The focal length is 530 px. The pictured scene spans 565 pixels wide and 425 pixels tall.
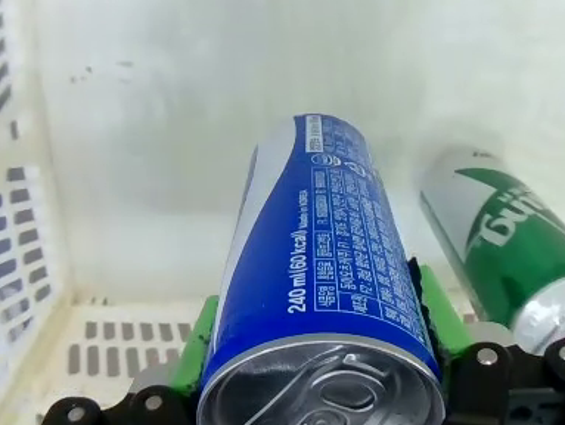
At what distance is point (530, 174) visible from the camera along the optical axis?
0.924ft

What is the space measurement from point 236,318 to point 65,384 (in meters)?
0.182

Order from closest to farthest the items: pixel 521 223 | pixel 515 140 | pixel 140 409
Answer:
pixel 140 409 → pixel 521 223 → pixel 515 140

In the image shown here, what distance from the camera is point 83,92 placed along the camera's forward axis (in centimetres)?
26.6

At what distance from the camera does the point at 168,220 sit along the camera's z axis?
11.69 inches

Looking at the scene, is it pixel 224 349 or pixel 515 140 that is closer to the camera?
pixel 224 349

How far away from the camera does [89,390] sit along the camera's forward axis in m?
0.247

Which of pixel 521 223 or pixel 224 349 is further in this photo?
pixel 521 223

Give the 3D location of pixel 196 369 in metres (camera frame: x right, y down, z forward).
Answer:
(-0.019, 0.035, 0.114)

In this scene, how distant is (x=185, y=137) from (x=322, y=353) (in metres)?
0.196

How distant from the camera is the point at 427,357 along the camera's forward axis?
103mm

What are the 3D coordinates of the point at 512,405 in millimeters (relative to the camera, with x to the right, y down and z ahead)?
(48, 41, 100)

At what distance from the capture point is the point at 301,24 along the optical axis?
0.251 meters

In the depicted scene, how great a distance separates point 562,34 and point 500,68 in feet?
0.136

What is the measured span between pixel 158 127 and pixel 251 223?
0.143 m

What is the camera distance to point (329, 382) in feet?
0.345

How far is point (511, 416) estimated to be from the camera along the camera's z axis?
102 mm

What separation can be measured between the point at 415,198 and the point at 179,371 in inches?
8.05

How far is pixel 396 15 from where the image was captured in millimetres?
248

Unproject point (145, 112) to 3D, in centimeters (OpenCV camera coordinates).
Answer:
(-7.3, -5.2, 27.1)

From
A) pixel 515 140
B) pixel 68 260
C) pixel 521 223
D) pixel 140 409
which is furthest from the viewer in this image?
pixel 68 260

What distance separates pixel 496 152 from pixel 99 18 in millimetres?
224

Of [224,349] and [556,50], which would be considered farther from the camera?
[556,50]
